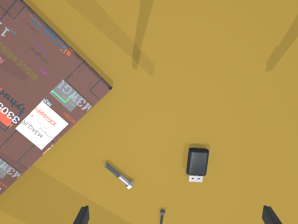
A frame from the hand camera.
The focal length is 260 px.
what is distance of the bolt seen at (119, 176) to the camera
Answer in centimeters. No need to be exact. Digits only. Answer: 27
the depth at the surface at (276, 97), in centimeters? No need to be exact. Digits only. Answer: 24
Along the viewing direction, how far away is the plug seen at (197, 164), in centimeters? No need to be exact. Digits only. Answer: 26
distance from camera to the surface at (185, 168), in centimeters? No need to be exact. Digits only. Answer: 27
